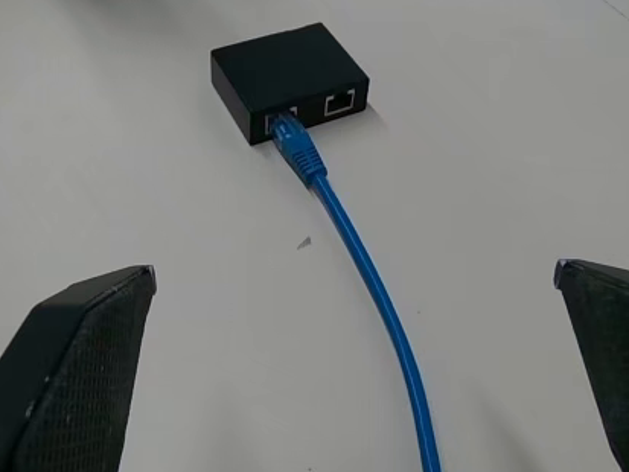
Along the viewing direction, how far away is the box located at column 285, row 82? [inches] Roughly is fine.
10 inches.

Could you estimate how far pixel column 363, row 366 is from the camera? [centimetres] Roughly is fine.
19 centimetres.

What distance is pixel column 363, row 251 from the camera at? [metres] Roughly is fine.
0.21 metres.

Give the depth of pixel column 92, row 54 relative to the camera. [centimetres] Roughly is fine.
27 centimetres.

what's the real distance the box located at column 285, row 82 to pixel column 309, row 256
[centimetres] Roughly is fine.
8 centimetres.

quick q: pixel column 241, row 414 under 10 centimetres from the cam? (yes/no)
No.

